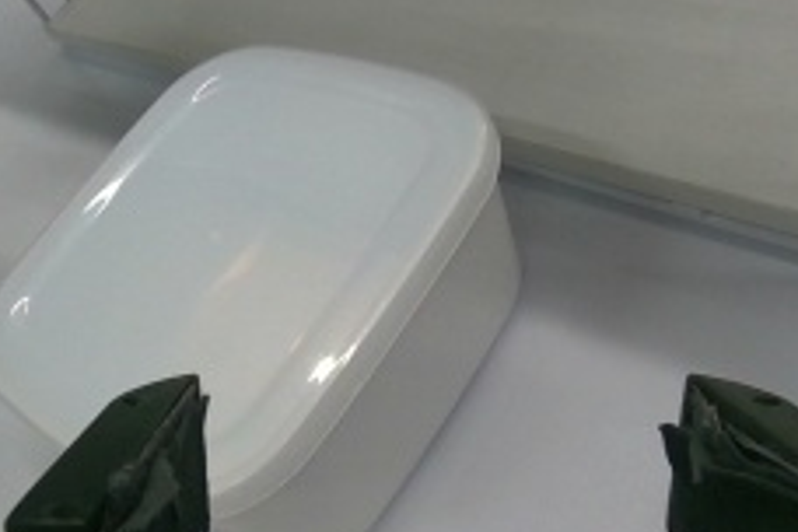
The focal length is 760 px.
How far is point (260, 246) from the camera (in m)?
0.18
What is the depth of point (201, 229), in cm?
19.2
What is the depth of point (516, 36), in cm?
25.8
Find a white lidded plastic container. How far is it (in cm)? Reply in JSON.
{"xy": [250, 295], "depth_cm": 17.6}
